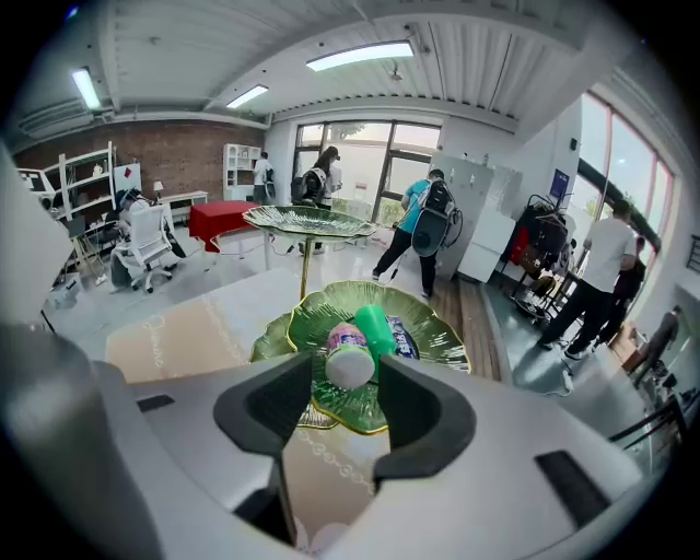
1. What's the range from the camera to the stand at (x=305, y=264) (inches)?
9.7 inches
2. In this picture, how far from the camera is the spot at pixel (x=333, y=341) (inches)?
5.4 inches
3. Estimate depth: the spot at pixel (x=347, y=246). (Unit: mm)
3146 millimeters
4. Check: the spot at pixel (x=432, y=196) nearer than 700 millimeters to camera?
no
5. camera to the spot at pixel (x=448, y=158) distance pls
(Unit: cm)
185.4 centimeters
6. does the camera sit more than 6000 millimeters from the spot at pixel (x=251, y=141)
no
